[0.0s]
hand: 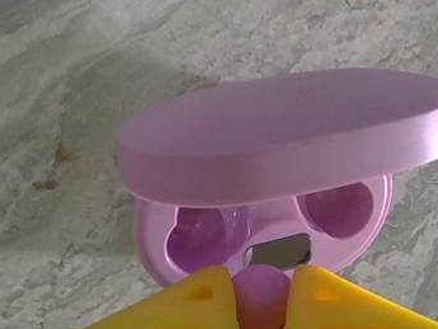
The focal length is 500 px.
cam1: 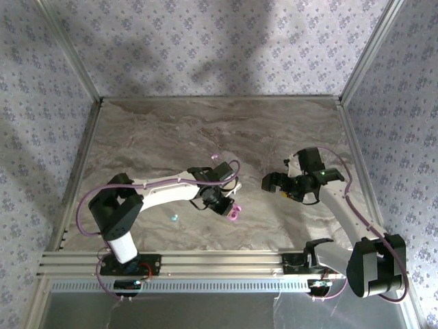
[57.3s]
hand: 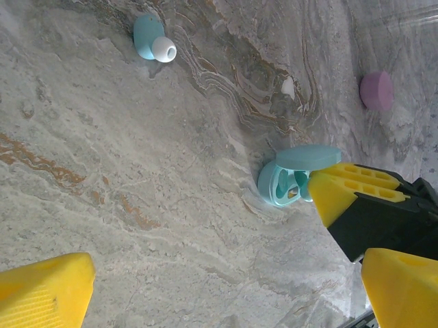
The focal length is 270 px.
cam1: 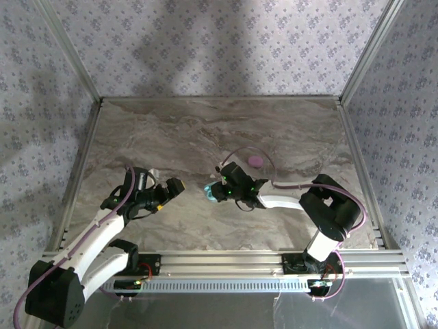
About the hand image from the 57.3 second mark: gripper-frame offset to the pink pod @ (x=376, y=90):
right by 18.4 centimeters, up by 1.3 centimeters, forward by 26.6 centimeters
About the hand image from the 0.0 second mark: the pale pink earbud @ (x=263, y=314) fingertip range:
1.7 centimeters
